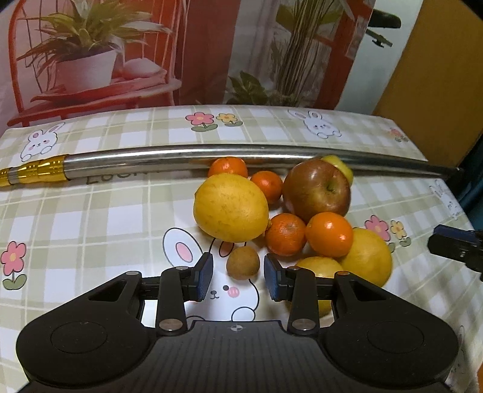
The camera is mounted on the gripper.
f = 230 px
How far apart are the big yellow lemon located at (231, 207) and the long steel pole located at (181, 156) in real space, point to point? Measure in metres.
0.093m.

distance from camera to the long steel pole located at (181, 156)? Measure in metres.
0.222m.

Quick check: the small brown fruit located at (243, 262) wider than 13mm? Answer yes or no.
Yes.

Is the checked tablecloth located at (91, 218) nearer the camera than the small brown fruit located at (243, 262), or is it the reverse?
The small brown fruit.

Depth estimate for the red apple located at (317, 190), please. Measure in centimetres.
18.0cm.

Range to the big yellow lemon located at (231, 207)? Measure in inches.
6.5in.

